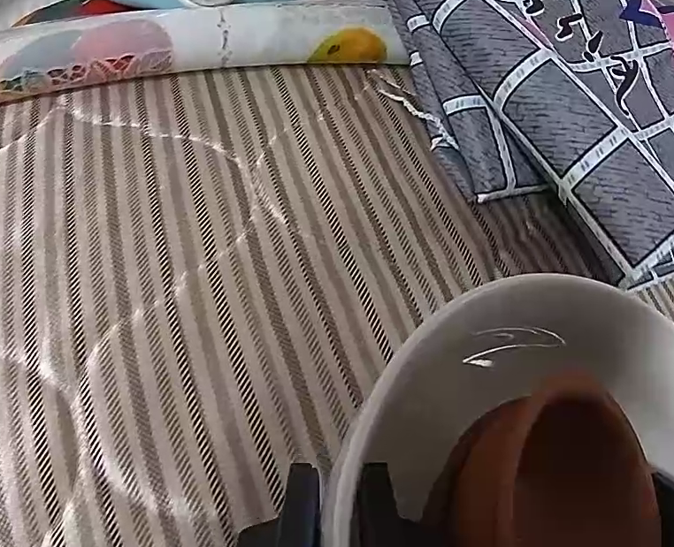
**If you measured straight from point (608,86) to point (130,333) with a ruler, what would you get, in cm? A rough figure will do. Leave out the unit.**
25

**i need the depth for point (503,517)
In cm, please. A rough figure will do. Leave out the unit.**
8

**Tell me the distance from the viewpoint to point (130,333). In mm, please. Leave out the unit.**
158

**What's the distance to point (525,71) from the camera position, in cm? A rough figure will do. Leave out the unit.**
19

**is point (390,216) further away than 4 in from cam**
yes

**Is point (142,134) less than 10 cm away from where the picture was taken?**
no

